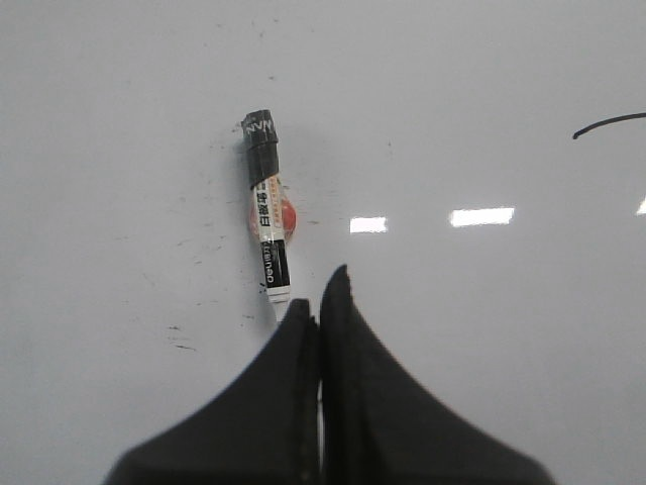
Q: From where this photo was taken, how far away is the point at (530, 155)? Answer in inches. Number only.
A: 13.1
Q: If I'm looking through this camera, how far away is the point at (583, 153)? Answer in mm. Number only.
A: 333
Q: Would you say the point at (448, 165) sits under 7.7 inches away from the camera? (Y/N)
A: N
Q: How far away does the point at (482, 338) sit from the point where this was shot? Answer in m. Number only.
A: 0.322
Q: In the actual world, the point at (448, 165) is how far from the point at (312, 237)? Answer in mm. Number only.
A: 104
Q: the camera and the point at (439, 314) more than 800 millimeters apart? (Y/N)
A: N
